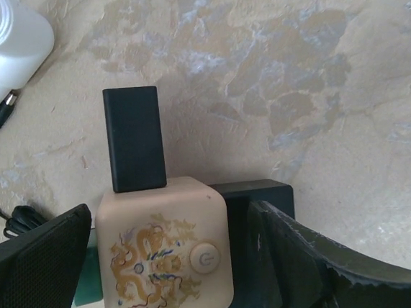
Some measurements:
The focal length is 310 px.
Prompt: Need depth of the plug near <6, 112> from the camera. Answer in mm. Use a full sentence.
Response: The depth of the plug near <6, 112> is 214 millimetres.

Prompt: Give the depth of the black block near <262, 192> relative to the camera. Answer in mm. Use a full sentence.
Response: From the lens, the black block near <262, 192> is about 164 millimetres away.

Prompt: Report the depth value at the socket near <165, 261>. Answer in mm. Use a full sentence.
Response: The estimated depth of the socket near <165, 261> from the camera is 126 millimetres.

